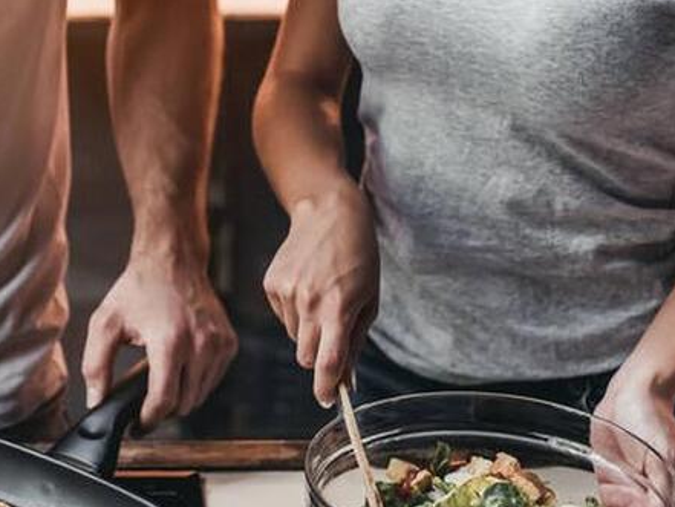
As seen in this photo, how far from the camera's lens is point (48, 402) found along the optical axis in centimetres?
154

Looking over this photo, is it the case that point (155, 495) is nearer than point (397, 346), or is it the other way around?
point (155, 495)

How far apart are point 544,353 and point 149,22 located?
0.47 metres

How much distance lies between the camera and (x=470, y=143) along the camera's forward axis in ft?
4.90

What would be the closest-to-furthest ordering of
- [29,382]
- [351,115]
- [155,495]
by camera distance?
[155,495], [29,382], [351,115]

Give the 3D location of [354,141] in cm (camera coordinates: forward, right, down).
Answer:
(301, 3, -20)

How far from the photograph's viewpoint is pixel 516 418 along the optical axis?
129 cm

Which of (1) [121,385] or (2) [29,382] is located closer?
(1) [121,385]

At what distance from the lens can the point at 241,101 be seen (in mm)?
3016

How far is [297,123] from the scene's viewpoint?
4.96 ft

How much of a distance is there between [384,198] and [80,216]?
162cm

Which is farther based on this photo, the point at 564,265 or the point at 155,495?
the point at 564,265

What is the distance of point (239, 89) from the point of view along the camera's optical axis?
3.00 m

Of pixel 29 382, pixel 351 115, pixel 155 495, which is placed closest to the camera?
pixel 155 495

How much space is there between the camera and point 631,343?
1551mm

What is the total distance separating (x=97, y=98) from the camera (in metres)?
3.01

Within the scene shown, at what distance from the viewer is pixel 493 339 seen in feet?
5.10

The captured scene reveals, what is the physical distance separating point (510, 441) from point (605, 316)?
291 millimetres

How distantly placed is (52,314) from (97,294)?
1.64 m

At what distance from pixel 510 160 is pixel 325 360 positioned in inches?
12.3

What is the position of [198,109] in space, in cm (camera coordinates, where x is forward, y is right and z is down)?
(156, -13, -13)

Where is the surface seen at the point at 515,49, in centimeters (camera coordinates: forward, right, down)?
(143, 15, -17)

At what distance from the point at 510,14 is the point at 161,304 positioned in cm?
38
